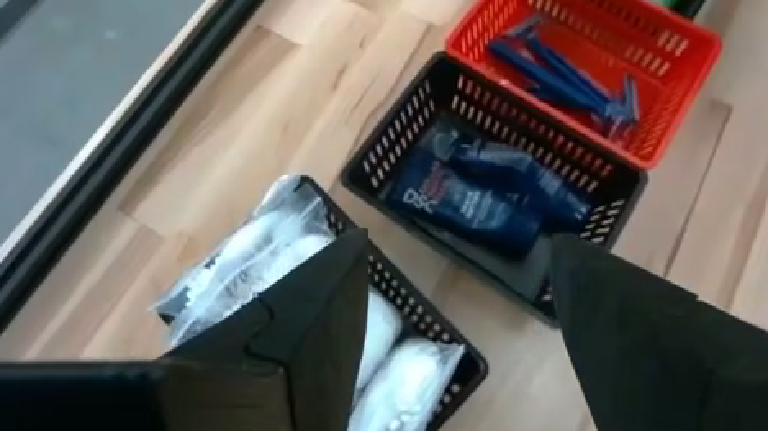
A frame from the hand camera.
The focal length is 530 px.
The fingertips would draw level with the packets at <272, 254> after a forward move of 15.7 cm.
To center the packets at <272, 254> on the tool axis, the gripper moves 8.7 cm left and 9.1 cm down.
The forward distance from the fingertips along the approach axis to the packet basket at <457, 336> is 14.2 cm.
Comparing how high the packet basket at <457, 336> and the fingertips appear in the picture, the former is lower.
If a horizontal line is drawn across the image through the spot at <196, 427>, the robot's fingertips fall above it.
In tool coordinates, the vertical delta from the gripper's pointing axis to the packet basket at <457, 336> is 13.3 cm down.
